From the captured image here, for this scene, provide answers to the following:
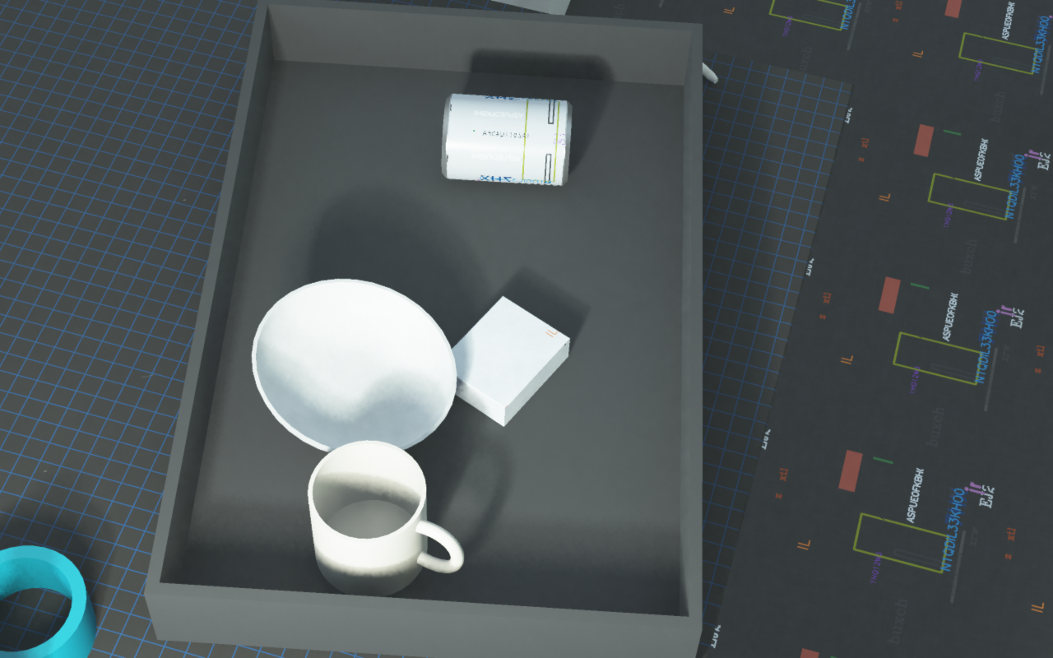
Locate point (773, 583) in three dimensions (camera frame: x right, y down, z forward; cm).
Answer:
(32.7, 33.7, 248.1)

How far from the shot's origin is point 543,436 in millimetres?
1513

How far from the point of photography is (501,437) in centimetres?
151.1

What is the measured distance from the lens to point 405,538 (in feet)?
4.497

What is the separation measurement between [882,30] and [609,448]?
174.8 centimetres

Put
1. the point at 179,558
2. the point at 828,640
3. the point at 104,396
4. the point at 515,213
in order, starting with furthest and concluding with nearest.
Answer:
the point at 828,640
the point at 515,213
the point at 104,396
the point at 179,558

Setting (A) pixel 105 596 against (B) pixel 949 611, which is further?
(B) pixel 949 611

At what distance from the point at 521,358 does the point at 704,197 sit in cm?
25.8

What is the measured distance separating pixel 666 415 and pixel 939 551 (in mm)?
1106

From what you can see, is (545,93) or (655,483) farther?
(545,93)

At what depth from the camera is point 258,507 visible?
4.812 ft

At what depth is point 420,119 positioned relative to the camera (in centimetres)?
170.4

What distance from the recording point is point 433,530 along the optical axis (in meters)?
1.373

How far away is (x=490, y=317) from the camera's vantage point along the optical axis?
5.069ft

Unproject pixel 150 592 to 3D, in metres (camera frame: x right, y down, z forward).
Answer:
(-0.269, 0.189, 1.342)

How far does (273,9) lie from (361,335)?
350mm

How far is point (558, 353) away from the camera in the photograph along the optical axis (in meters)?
1.533
